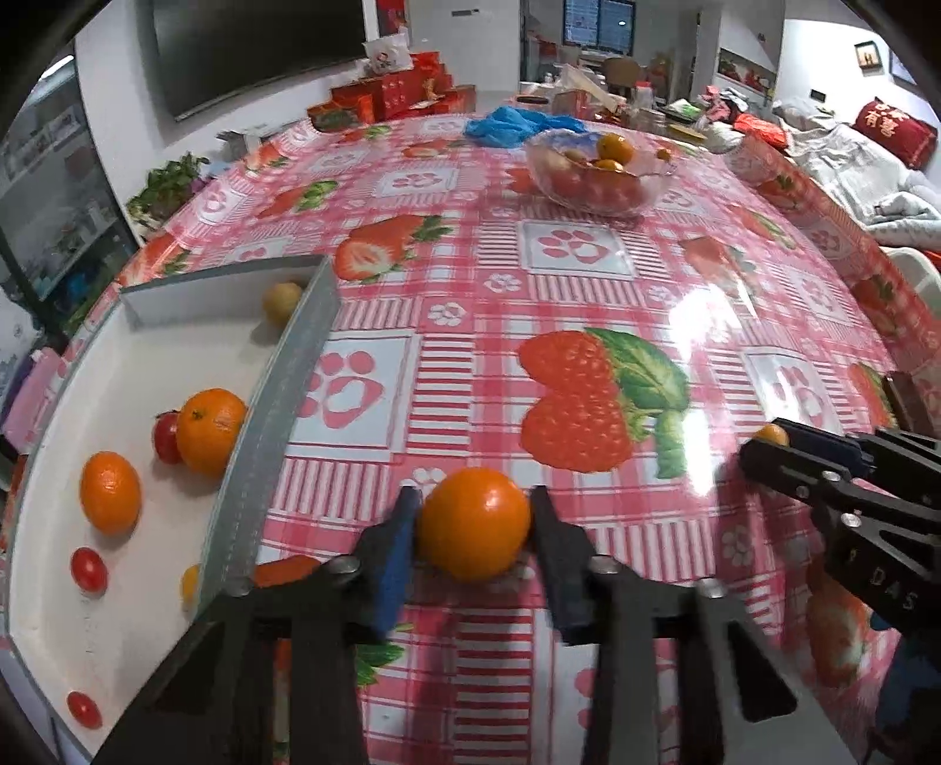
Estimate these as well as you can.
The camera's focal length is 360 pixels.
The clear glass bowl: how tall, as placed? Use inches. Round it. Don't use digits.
Two inches
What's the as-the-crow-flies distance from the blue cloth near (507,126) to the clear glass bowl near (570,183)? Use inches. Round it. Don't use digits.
Nine inches
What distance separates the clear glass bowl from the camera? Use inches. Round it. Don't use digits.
Nine inches
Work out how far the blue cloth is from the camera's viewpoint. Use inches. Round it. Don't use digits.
Fourteen inches
